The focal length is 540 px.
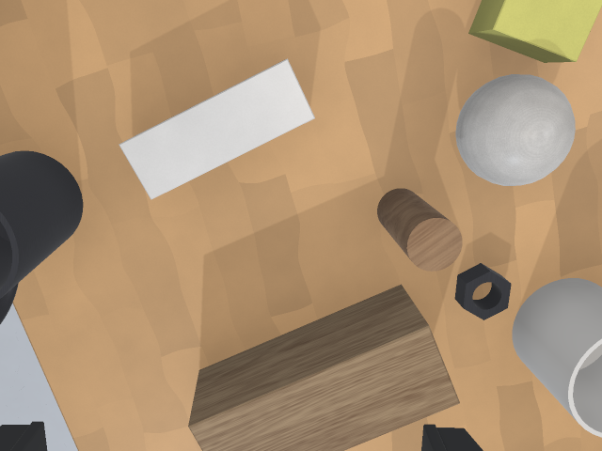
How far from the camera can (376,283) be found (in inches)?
15.27

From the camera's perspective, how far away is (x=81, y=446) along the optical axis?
1.333 feet

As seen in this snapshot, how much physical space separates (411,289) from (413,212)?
0.314 ft

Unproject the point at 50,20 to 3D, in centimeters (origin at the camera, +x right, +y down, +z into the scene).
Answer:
(-15.1, -12.4, 32.4)

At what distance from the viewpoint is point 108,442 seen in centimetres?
40.7

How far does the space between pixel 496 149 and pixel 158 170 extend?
194 mm

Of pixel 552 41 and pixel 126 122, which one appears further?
pixel 126 122

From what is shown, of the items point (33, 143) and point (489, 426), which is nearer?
point (33, 143)

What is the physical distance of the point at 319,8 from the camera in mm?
334

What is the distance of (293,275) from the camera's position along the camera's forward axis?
38.1cm

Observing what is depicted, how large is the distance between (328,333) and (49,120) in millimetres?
227

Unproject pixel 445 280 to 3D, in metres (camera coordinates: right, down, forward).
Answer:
(0.104, 0.040, 0.391)

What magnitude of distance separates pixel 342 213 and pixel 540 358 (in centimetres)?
16.4

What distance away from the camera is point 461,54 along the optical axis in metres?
0.349

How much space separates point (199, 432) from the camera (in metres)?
0.333

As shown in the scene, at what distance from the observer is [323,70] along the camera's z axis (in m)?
0.345

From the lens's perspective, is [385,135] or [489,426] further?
[489,426]

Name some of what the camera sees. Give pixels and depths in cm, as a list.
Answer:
- cylinder (419, 229): 29.7 cm
- block (218, 130): 31.4 cm
- nut (491, 300): 38.9 cm
- ball (515, 130): 30.0 cm
